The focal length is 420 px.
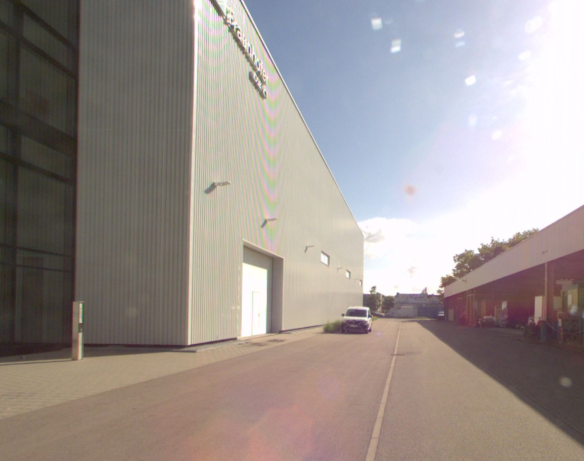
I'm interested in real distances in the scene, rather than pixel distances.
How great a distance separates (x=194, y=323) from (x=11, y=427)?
32.5ft

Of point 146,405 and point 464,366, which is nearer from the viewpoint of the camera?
point 146,405

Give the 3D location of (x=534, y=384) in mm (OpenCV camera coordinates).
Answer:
(4726, 2917, 7156)

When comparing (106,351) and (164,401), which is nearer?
(164,401)

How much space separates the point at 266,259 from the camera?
25133 millimetres

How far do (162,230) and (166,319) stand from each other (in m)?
2.92

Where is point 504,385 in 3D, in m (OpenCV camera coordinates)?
(4.12, 2.94, 7.27)

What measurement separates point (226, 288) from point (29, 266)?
615 cm

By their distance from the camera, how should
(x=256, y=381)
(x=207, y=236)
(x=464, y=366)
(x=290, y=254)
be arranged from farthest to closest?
(x=290, y=254), (x=207, y=236), (x=464, y=366), (x=256, y=381)

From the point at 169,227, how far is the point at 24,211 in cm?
486

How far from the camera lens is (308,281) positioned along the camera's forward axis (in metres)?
32.1

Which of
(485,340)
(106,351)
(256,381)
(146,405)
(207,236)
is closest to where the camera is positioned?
(146,405)

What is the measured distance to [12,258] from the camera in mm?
14201

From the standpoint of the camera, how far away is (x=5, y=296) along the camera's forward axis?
54.9ft

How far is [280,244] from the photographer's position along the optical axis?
25.6 m

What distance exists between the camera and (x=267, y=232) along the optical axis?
23.3 m

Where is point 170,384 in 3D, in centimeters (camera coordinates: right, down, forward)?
(-222, 288, 841)

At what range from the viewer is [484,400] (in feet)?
20.5

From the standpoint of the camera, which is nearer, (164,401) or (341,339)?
(164,401)

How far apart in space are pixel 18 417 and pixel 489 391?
697cm

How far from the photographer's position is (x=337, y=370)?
10.5 meters

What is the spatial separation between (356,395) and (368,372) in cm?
326

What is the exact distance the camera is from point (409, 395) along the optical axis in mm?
6985
